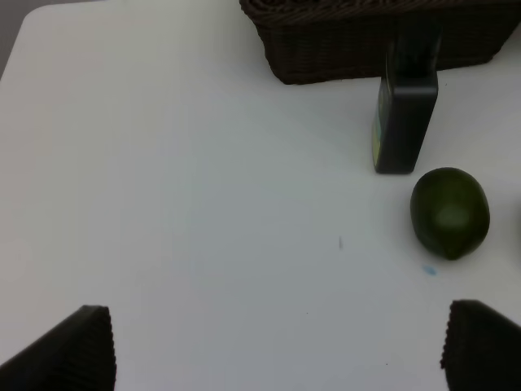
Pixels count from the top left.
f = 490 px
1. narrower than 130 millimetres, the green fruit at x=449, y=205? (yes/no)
Yes
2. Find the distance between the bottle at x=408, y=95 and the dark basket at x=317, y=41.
About 130 millimetres.
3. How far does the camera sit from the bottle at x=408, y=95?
About 368 millimetres from the camera.
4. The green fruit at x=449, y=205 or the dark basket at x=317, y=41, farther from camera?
That's the dark basket.
